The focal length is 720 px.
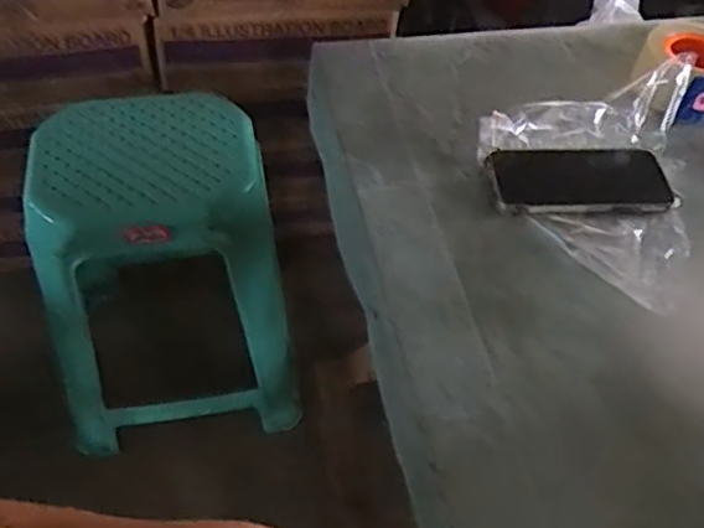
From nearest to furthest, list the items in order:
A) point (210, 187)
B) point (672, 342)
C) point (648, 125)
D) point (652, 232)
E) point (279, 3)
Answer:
point (672, 342), point (652, 232), point (648, 125), point (210, 187), point (279, 3)

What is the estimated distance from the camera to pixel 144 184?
105.4 centimetres

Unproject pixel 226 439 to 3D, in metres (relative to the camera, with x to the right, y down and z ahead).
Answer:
(-0.251, 0.350, 1.429)

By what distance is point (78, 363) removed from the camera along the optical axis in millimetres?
1276

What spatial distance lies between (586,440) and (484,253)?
0.178 m

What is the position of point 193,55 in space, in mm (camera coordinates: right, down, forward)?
(-276, -364, 1249)

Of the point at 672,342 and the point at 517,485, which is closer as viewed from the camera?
the point at 517,485

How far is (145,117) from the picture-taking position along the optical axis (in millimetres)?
1116

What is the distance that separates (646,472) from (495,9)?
1302 mm

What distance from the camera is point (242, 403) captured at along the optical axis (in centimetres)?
141.9

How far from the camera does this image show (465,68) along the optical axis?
82.2 cm

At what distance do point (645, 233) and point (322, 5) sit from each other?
76.6 cm

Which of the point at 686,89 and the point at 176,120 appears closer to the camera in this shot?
the point at 686,89

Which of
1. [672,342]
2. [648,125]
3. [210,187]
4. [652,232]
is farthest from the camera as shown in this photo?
[210,187]

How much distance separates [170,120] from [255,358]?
17.65 inches

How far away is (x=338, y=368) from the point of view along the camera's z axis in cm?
123.0

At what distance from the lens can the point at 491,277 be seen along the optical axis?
59.4 centimetres

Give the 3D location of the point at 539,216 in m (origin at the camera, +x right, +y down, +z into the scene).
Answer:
(0.171, -0.043, 0.653)

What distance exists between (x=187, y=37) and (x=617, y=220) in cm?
84.3

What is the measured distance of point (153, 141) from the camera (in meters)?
1.096

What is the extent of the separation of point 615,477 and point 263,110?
92.4 cm

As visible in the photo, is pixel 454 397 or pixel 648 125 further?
pixel 648 125

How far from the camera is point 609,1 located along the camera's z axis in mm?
1128
